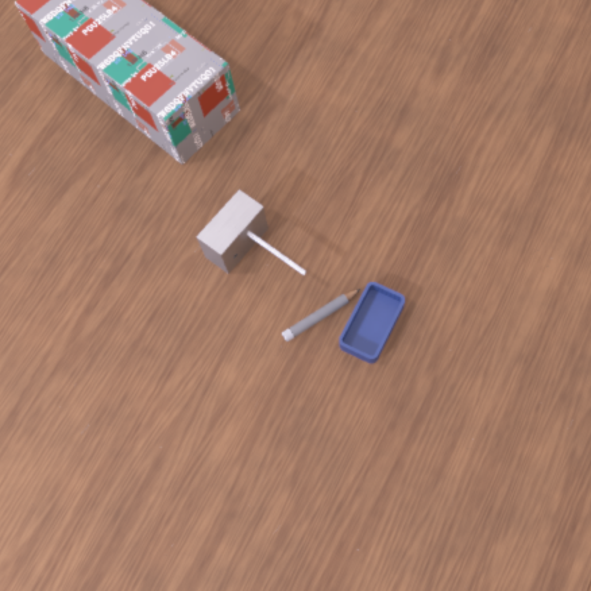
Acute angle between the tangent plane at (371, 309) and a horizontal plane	0 degrees
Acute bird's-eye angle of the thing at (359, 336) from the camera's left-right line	62 degrees
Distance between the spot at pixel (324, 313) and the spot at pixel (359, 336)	4 centimetres
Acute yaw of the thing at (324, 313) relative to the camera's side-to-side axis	32 degrees
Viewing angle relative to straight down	20 degrees
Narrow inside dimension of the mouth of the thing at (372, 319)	3 centimetres
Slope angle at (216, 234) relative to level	0 degrees
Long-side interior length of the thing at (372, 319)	6 centimetres
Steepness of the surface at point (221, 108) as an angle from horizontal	90 degrees
